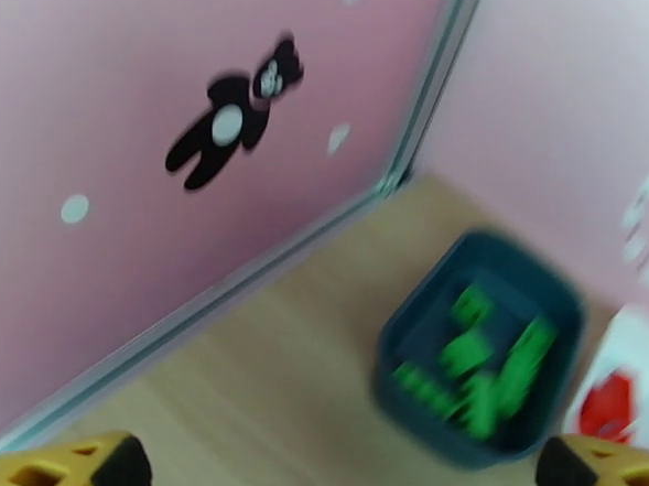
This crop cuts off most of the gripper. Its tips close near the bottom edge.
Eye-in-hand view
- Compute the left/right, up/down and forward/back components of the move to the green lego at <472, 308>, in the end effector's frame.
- 134 mm right, 186 mm down and 314 mm forward
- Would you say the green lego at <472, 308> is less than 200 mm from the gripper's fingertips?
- no
